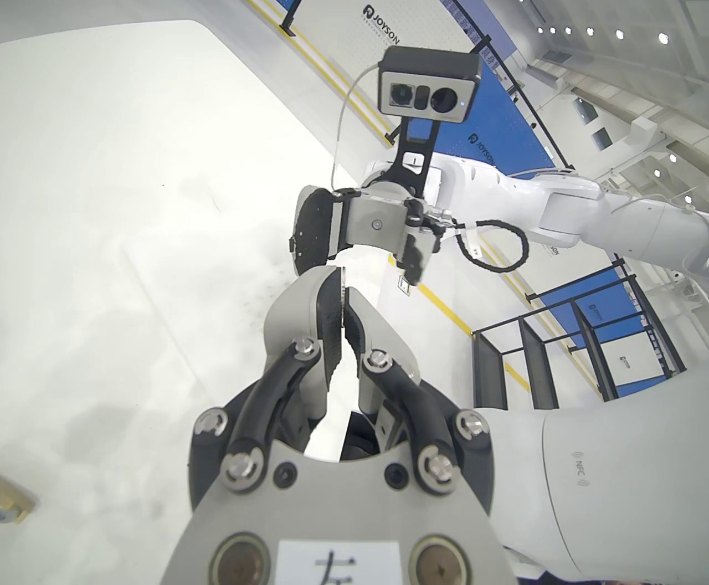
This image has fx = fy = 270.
Input: Where along the depth axis is the surface at (140, 154), counting from the camera? No need to be exact.
Output: 30 cm
Input: Please give distance of the surface at (70, 476) from the surface at (496, 250). No need to be exact.
Output: 419 cm
Input: Which one is farther, camera-wise: the surface at (242, 75) or the surface at (551, 97)?
Output: the surface at (551, 97)
Input: How far is the surface at (496, 250) from where the picture was taken? No need to be exact.
Output: 361 cm
Input: The surface at (242, 75) from the surface at (140, 154), distance? No need to be exact.
Output: 33 cm
Input: Let me know the depth of the surface at (308, 156). No need to be exact.
Output: 53 cm
Input: Tell me the distance from the camera to the surface at (329, 119). No need to be exact.
Output: 225 cm
Input: Please estimate how far the surface at (308, 156) lies from the surface at (551, 97). No need to be exact.
Output: 524 cm
